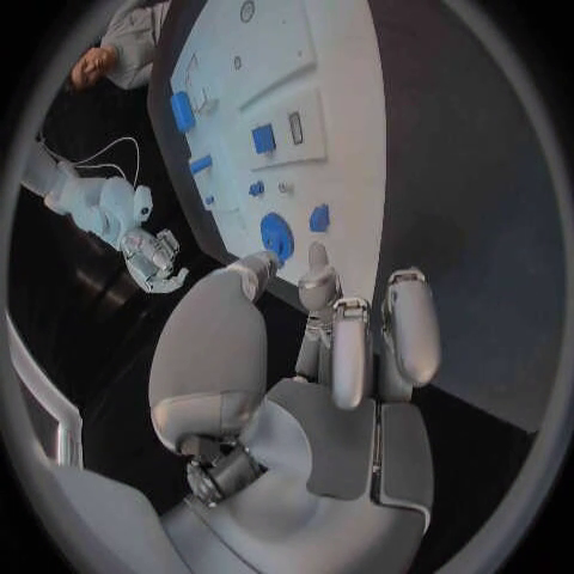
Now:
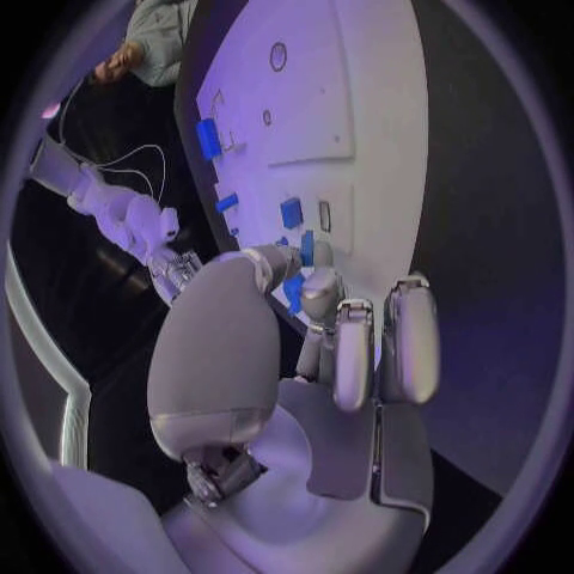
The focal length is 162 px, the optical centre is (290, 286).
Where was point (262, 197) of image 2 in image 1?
[235, 146]
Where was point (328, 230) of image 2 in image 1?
[300, 141]
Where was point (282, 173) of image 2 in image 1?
[253, 110]
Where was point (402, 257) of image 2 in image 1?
[376, 141]
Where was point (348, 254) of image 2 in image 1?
[323, 160]
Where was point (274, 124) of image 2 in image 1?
[244, 66]
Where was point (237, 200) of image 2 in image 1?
[211, 162]
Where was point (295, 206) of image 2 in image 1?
[267, 131]
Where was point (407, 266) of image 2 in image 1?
[383, 148]
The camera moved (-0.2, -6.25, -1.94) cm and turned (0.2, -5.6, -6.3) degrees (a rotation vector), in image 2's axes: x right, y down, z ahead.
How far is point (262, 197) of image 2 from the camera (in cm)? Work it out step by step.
In image 1: (235, 146)
Lens distortion: too large to triangulate
Estimated depth ≈ 20.9 cm
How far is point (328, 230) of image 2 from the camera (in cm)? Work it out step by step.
In image 1: (300, 141)
Lens distortion: too large to triangulate
Estimated depth ≈ 14.5 cm
